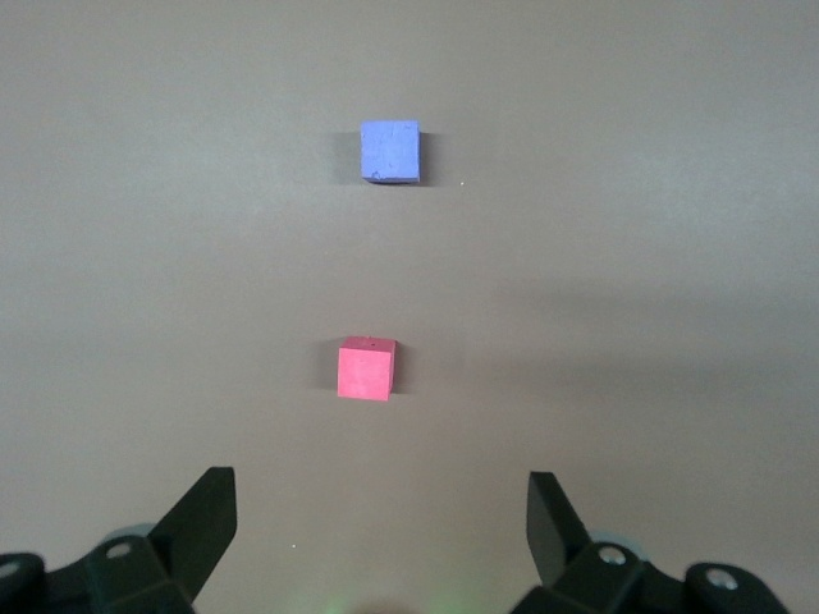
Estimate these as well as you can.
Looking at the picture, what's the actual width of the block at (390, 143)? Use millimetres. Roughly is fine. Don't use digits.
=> Sixty-two millimetres
